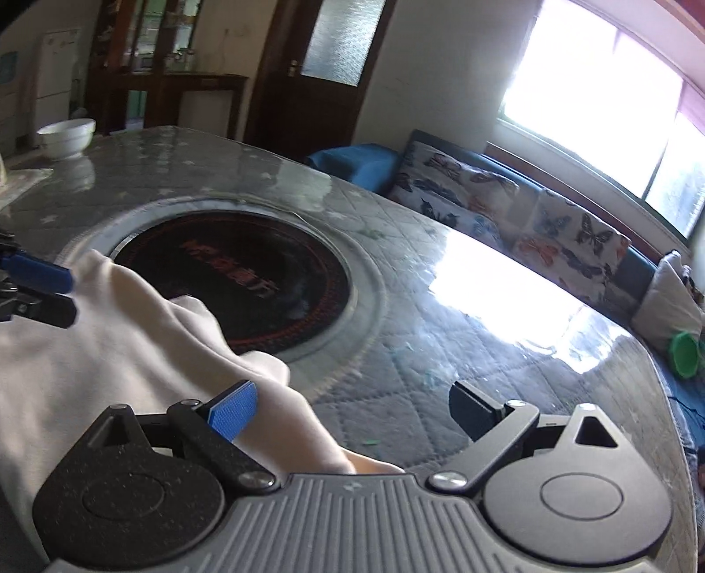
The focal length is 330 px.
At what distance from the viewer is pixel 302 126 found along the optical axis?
6.924 feet

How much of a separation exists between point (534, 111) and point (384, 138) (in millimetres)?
1283

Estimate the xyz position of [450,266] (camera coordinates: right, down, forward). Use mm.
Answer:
(123, -48, 397)

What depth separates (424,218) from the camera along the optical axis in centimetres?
50.9

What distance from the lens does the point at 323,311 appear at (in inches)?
10.57

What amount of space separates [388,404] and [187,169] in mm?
455

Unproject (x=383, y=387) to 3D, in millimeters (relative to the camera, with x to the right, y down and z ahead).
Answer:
(21, 56, 218)

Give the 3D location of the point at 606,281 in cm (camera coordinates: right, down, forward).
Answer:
(136.5, -12.8, 137.4)

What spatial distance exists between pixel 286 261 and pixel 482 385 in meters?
0.211

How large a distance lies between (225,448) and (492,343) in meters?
0.279

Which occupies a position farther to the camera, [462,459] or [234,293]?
[234,293]

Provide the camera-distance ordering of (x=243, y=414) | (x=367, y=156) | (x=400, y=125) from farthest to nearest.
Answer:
1. (x=400, y=125)
2. (x=367, y=156)
3. (x=243, y=414)

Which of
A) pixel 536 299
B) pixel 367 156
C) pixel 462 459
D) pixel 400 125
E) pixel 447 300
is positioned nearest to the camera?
pixel 462 459

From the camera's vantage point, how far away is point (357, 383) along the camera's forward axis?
215 mm

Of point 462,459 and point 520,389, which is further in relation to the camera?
point 520,389

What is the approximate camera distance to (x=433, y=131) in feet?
5.478

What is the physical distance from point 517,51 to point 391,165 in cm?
106.8

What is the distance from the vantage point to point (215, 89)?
5.819 ft

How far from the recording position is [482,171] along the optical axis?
4.925 ft

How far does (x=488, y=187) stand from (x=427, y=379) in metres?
1.553

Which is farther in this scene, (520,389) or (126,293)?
(520,389)

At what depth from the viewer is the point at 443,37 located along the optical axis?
135.4cm

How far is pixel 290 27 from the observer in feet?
5.714
